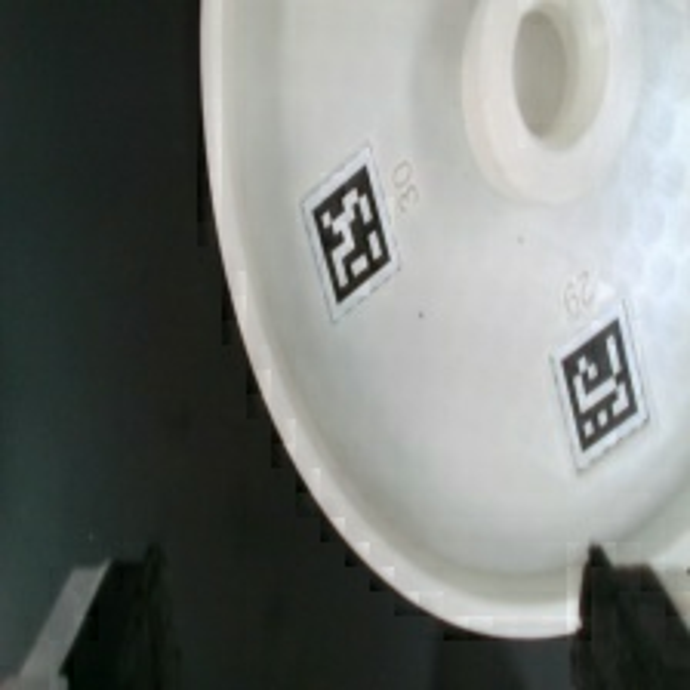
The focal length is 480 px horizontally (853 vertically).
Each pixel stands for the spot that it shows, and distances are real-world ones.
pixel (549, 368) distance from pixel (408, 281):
0.051 m
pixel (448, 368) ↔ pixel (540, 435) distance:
0.035 m
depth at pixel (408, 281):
0.164 m
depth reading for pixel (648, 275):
0.162 m
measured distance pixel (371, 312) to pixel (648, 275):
0.092 m
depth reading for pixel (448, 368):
0.166 m
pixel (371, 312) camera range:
0.165 m
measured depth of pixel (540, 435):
0.168 m
